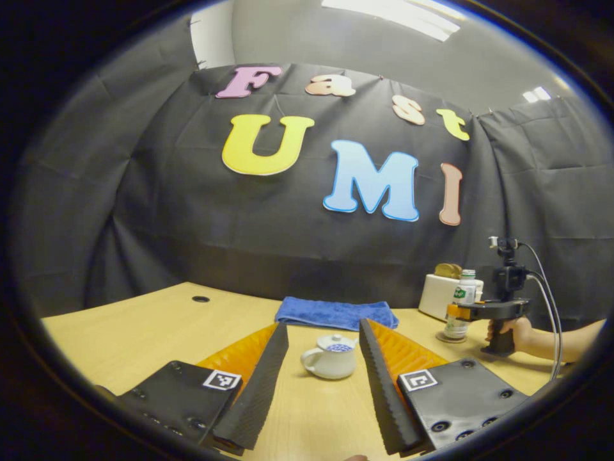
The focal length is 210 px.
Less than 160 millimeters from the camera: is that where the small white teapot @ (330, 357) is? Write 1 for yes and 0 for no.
0
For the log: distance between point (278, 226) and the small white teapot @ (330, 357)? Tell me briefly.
Approximately 518 millimeters.
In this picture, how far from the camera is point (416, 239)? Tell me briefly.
708 millimeters, roughly.
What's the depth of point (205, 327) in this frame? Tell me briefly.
About 383 millimeters from the camera.
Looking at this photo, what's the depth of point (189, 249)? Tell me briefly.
I'd say 686 millimeters.
